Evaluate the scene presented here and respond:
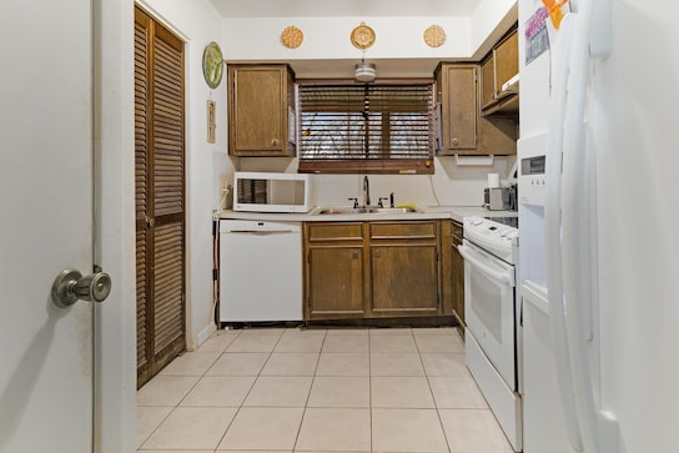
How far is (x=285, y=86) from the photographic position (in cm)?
338

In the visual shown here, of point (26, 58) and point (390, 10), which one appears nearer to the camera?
point (26, 58)

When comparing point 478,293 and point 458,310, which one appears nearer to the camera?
point 478,293

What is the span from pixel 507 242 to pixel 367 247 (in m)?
1.61

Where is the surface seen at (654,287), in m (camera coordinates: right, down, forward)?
(0.47, 0.09, 0.55)

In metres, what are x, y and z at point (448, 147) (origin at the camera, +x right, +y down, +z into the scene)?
(0.99, -0.71, 3.36)

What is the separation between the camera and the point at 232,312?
3.20 metres

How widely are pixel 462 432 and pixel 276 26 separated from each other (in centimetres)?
326

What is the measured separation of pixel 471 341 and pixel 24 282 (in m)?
2.17

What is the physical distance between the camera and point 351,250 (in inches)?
125

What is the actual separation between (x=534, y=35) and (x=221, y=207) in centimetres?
277

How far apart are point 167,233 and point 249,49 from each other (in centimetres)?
178

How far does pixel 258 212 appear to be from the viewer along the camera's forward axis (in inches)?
127

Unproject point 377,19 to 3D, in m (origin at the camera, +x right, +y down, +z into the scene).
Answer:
(0.33, -1.78, 3.20)

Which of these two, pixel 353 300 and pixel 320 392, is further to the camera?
pixel 353 300

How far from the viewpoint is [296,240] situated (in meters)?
3.18

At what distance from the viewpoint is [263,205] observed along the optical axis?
3251mm

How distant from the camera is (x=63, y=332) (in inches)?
29.5

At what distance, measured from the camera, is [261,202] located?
3.38 metres

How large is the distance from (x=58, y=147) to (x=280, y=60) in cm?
290

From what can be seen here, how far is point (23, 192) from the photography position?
26.1 inches

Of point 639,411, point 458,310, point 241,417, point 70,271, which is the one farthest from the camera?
point 458,310

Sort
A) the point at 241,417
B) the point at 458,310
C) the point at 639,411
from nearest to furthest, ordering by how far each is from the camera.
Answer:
the point at 639,411, the point at 241,417, the point at 458,310
